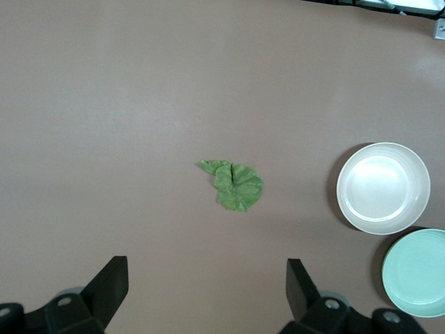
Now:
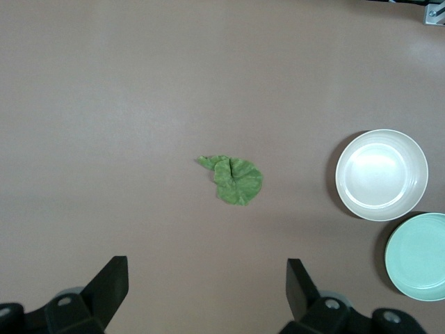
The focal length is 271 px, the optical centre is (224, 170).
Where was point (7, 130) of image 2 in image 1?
[9, 124]
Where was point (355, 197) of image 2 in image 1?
[355, 209]
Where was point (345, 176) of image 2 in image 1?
[346, 187]
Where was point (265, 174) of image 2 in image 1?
[266, 181]
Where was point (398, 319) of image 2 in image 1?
on the gripper
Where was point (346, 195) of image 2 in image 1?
[346, 207]
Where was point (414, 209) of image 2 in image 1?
[414, 224]
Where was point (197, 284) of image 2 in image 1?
[191, 289]
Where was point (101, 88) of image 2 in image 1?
[105, 86]
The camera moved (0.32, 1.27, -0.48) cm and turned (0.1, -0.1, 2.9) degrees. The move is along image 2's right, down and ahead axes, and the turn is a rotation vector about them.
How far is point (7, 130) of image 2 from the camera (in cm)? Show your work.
In image 1: (9, 124)
Lens distortion: small
Corrected for the turn = (9, 124) rotated by (-0.1, 0.1, -2.9) degrees = (8, 135)
Shift in y = 135 - 130 = 5 px, too small to triangulate
Estimated depth ≈ 58.6 cm
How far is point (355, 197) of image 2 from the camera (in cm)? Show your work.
In image 1: (355, 209)
Lens distortion: small
Corrected for the turn = (355, 209) rotated by (-0.1, 0.1, -2.9) degrees = (357, 203)
Shift in y = 203 - 197 = 6 px, too small to triangulate
Estimated depth ≈ 59.4 cm
